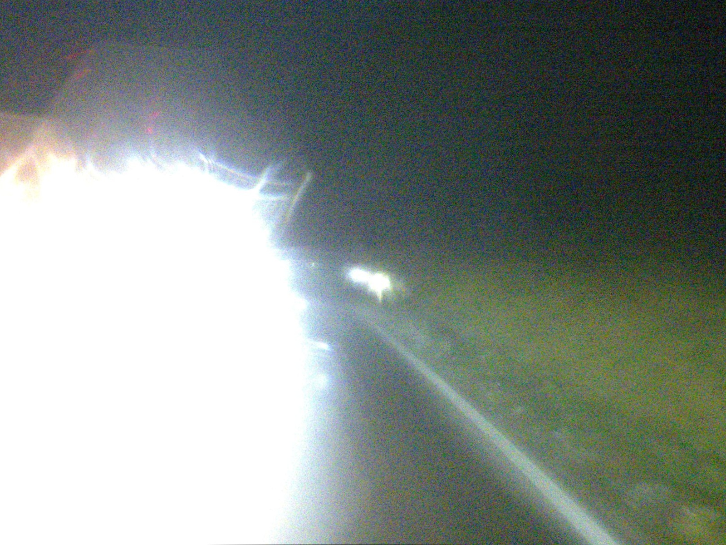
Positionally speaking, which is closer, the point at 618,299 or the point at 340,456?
the point at 340,456

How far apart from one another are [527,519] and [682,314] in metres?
10.9

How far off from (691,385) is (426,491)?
18.6 feet

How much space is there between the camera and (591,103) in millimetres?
28362

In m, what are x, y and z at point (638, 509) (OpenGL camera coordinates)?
(1.62, -1.38, -9.14)

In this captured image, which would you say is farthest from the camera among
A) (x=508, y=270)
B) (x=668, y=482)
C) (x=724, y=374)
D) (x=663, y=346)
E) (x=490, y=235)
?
(x=490, y=235)

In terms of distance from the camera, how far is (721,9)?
25.3m

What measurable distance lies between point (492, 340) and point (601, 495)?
1432cm

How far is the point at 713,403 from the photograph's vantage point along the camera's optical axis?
44.1 feet

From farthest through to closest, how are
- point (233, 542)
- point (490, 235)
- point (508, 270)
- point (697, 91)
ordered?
point (490, 235) > point (508, 270) > point (697, 91) > point (233, 542)

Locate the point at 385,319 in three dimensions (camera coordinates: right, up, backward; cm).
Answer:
(47, -97, -3259)

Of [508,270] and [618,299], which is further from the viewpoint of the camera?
[508,270]

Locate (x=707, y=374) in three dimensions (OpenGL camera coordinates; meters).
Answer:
(3.31, -0.97, -14.99)

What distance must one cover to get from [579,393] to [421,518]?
8.24m

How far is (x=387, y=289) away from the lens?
38805mm

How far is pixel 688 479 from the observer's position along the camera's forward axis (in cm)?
1035

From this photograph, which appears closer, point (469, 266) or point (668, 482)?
point (668, 482)

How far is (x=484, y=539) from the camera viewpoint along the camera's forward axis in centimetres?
808

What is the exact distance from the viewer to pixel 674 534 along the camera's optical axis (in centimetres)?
835

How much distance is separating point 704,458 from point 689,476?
115 centimetres

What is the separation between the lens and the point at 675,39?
2776 centimetres

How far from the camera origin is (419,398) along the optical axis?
52.1 feet

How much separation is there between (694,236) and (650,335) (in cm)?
435
